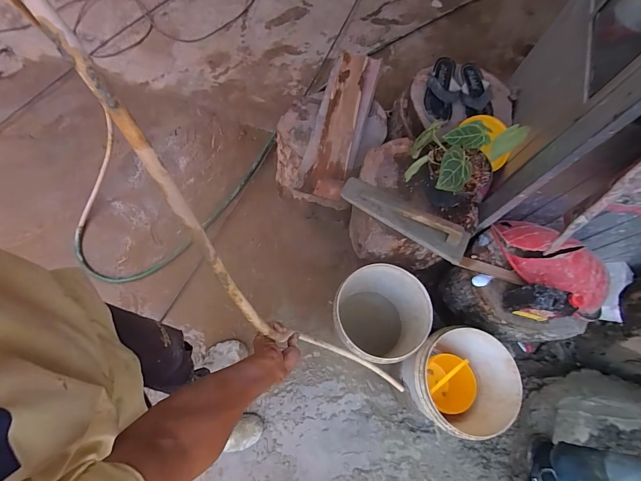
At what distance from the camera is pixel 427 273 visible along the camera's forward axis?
147.6 centimetres

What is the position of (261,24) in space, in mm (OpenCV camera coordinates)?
(-333, -1211, 1885)

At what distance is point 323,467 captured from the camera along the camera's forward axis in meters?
1.188

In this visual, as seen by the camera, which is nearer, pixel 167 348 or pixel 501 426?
pixel 167 348

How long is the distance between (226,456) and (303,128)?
1.206 meters

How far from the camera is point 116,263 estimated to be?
1.395 metres

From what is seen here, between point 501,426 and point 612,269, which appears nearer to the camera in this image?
point 501,426

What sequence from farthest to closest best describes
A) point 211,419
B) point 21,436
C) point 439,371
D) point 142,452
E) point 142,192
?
point 142,192 > point 439,371 > point 211,419 > point 142,452 > point 21,436

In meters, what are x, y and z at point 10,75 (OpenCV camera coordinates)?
(-1.517, -0.805, 1.643)

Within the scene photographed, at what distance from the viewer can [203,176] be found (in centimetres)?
158.3

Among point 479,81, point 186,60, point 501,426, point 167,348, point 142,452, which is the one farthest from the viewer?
point 186,60

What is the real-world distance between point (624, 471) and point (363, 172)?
1032 millimetres

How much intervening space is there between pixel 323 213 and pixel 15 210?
133.4cm

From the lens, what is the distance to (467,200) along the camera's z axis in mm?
1025

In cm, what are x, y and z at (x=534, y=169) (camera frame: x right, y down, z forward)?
(54.9, -18.3, 86.1)

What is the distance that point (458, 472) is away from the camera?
1182mm

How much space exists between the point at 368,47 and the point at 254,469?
206.1 cm

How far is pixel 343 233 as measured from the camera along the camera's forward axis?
1500mm

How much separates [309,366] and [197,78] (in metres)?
1.498

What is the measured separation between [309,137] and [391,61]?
0.975 m

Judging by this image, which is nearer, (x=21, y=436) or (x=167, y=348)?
(x=21, y=436)

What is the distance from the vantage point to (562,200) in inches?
41.38

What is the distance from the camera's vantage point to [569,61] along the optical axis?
0.963 meters
